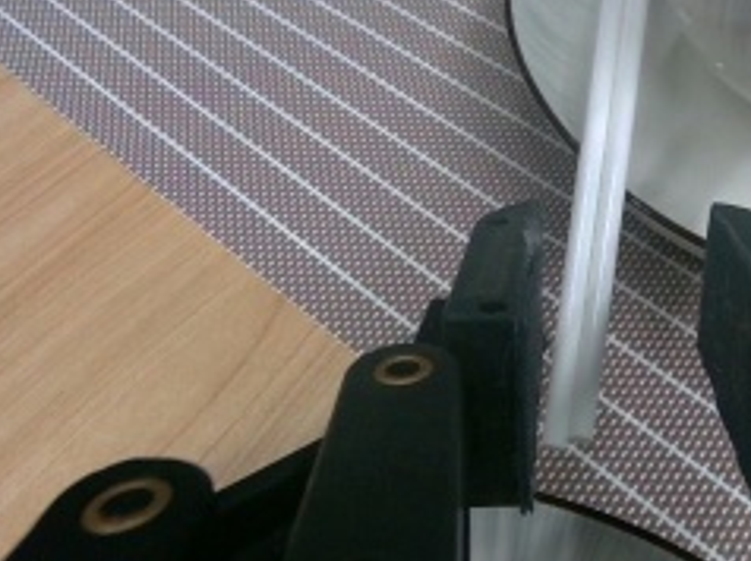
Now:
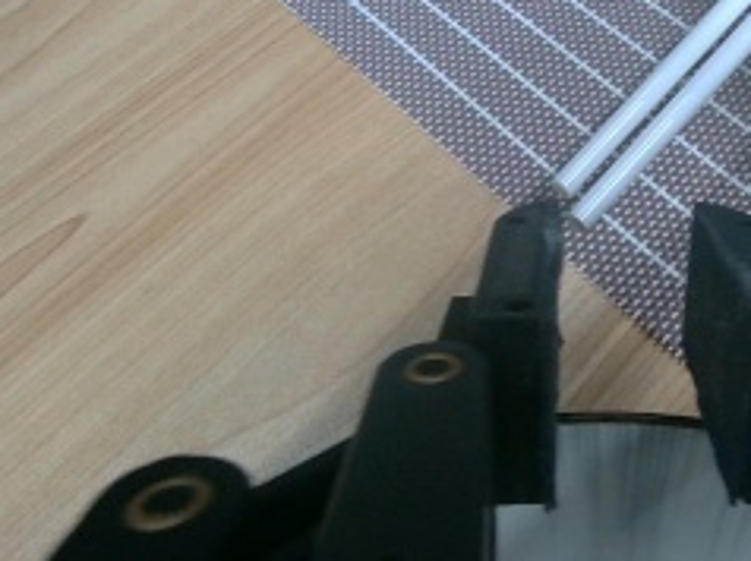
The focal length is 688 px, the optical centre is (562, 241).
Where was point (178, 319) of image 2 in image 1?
out of view
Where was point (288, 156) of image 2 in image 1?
[84, 276]
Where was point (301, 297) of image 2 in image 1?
[90, 410]
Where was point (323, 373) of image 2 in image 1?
hidden
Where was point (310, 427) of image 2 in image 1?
hidden
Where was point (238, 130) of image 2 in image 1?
[34, 257]
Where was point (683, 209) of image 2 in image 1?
hidden
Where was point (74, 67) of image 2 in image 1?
out of view
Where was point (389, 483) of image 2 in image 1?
on the gripper
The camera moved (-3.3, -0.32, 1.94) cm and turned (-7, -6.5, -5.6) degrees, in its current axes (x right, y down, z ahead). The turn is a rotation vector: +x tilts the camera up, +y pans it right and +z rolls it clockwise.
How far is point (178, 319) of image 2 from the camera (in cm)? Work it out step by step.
Match in image 1: out of view, so can't triangulate
Depth by eye ≈ 14.1 cm
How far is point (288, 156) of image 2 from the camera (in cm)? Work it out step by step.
Match in image 1: (84, 276)
Lens distortion: small
With the camera's turn undone = (84, 276) rotated by (7, 6.5, 5.6) degrees = (193, 152)
Shift in x = 193 − 288 = -95 px
Pixels from centre = 193 − 562 = -369 px
Depth = (focal length × move right − pixels from centre × move ahead) / shift = (688 × (-3.3) − (-369) × 1.94) / (-95) = (-2270.4 − (-715.86)) / (-95) = -1554.54 / (-95) = 16.4 cm
